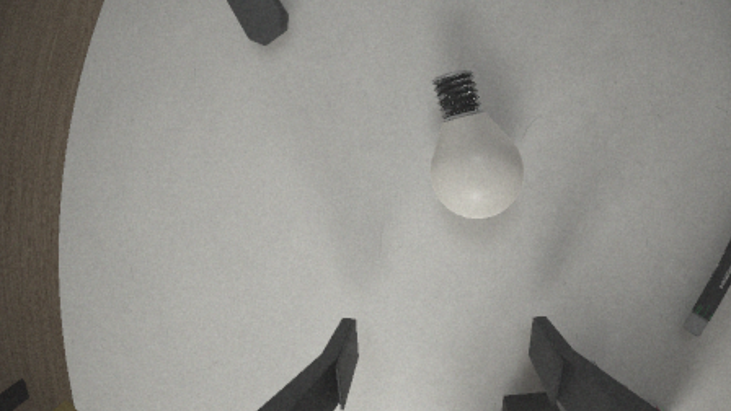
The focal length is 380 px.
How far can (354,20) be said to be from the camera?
0.156 metres

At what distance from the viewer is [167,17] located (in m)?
0.169

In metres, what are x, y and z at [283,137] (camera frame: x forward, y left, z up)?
(0.170, 0.038, 0.030)

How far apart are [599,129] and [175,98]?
8.04 inches

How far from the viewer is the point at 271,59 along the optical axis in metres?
0.165

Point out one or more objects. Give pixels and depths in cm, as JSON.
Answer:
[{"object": "marker", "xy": [730, 258], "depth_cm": 13.3}, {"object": "bulb", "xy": [472, 154], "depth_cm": 12.5}, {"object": "plug", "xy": [256, 7], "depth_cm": 15.2}]

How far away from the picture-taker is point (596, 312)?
0.525 ft

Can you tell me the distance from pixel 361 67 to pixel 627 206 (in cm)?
13.8

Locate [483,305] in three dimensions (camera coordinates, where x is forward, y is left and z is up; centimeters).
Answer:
(16.8, -5.4, -4.7)

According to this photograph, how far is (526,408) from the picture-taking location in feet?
0.525

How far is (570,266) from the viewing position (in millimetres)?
159

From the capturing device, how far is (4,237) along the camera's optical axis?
133.9 cm

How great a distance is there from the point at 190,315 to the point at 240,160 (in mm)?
93

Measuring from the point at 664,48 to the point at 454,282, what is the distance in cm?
15.5

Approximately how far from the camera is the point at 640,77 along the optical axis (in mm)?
138
